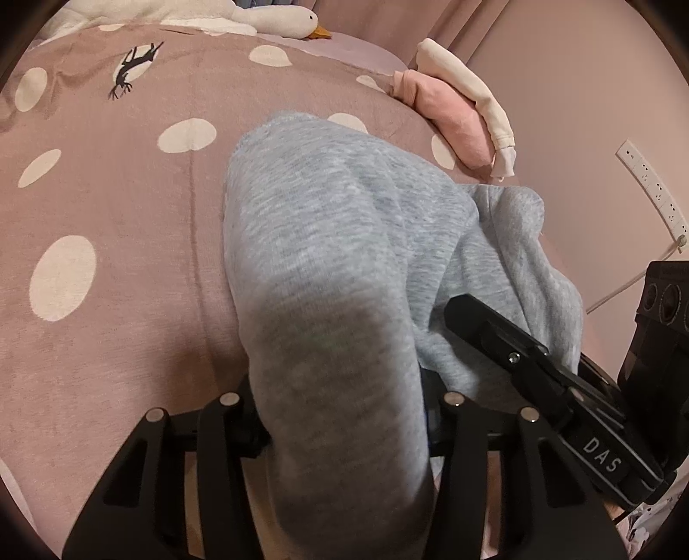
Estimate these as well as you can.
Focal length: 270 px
Camera-to-point [541, 318] range (millimeters)? Tell me briefly. The camera is 112 mm from point [541, 318].
Distance, the light grey knit garment at [336, 241] to point [295, 91] (millimeters)? Tell me briefly. Close to 284 mm.
For point [490, 104] and point [295, 91], whose distance to the camera is larger? Tell me briefly. Farther: point [490, 104]
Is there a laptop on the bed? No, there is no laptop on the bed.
Of the light grey knit garment at [336, 241] and point [221, 311], which sits deeper in the scene? Tell me briefly. Point [221, 311], by depth.
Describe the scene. A black gripper holds a folded grey garment over a bed with a dusty pink, white-spotted cover. A white plush toy with an orange beak lies at the far end, and rolled pink and cream fabric items sit near the edge. A power strip is mounted on the pale wall to the right.
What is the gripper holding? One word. Clothing
